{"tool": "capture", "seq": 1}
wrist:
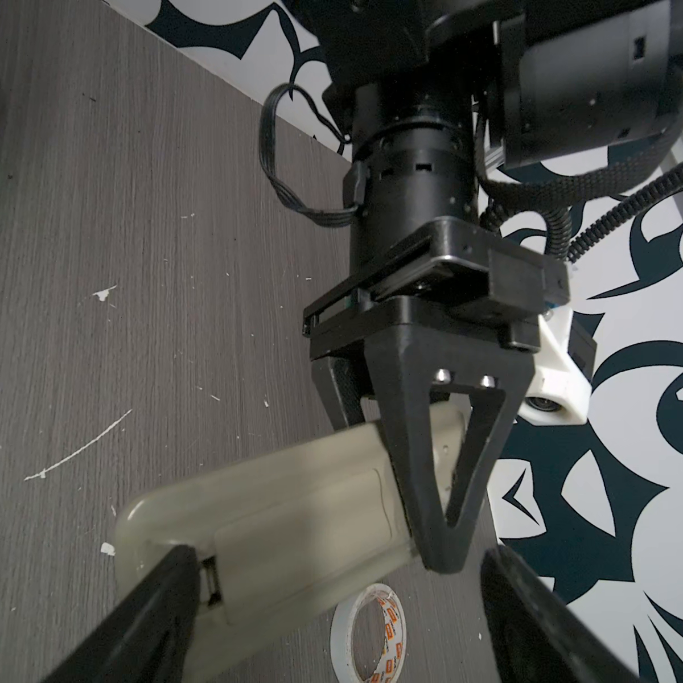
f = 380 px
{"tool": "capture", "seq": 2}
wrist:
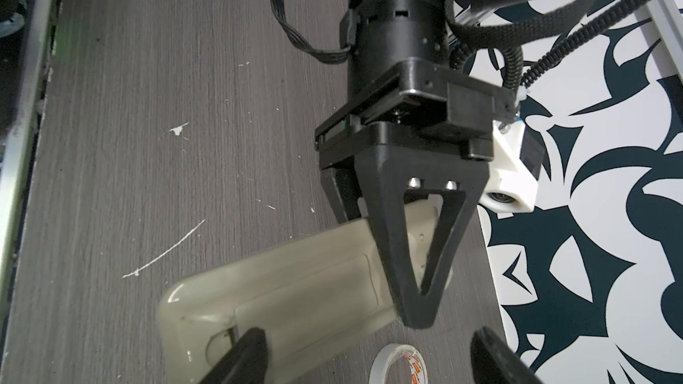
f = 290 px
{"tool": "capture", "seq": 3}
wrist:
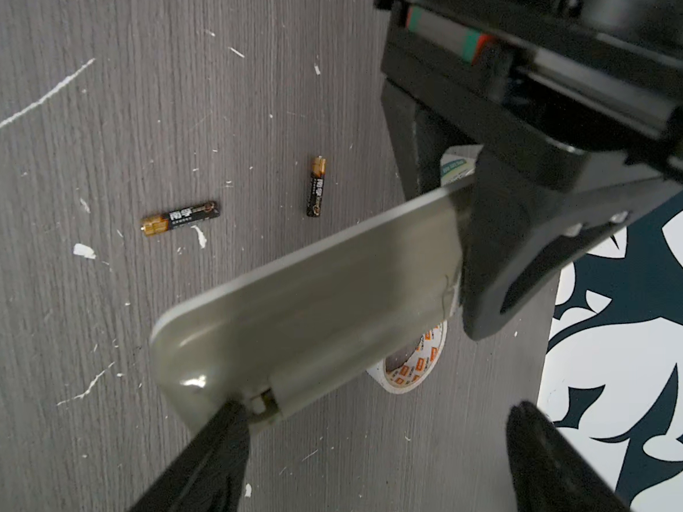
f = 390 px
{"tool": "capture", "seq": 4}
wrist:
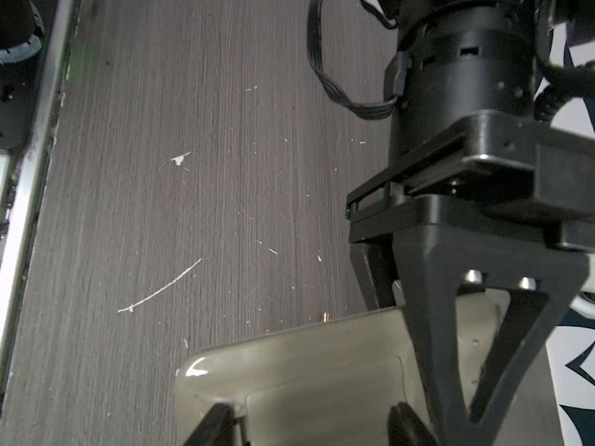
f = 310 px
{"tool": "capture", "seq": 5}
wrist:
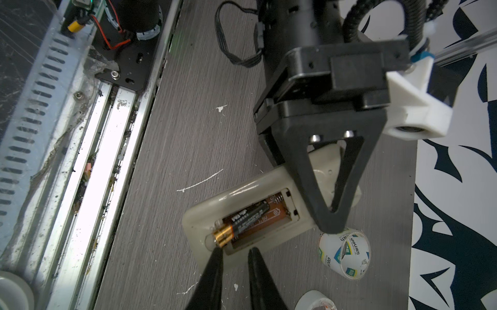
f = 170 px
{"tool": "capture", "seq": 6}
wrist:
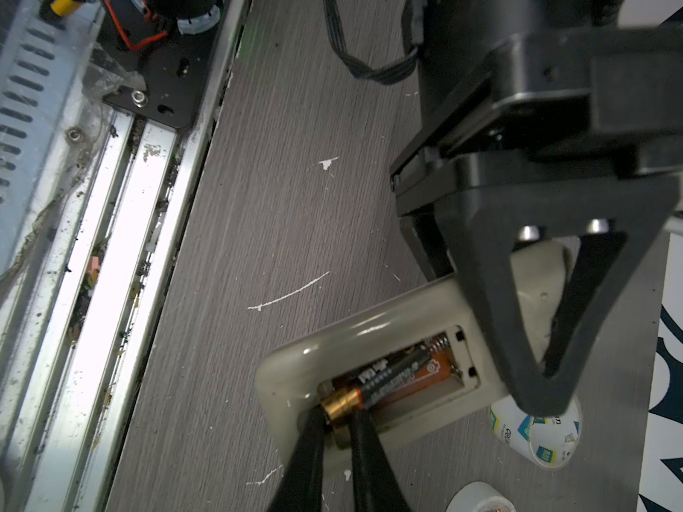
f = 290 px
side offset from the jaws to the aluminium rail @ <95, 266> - left: 179 mm
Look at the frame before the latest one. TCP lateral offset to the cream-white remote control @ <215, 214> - left: 13 mm
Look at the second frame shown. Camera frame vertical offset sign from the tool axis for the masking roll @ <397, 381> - down
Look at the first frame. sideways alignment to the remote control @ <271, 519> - left: 19 mm
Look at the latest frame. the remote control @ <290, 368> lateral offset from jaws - left: 16 mm
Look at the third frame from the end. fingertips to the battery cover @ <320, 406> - 9 mm
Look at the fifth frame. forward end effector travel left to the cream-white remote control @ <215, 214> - 28 mm
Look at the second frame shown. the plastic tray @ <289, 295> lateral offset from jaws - left: 30 mm
